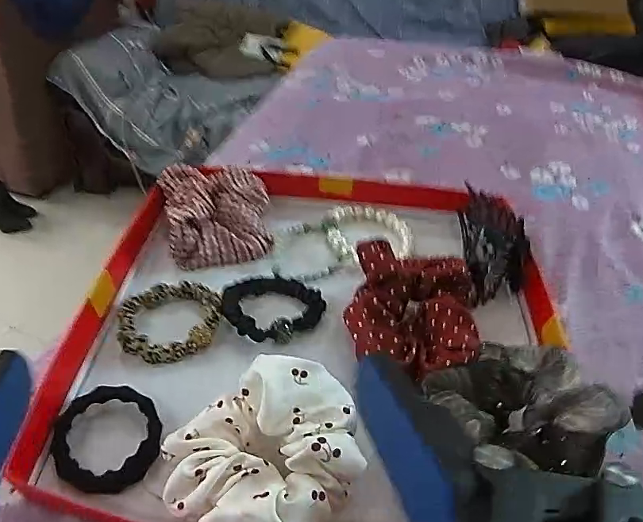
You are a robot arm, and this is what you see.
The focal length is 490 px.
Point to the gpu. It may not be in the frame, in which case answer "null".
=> null
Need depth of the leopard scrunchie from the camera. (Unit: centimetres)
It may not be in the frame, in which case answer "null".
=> 26.9 centimeters
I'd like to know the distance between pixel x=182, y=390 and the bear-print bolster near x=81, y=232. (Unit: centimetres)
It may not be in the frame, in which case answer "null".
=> null
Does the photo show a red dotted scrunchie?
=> Yes
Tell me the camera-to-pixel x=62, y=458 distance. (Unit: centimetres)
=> 19.1 centimeters
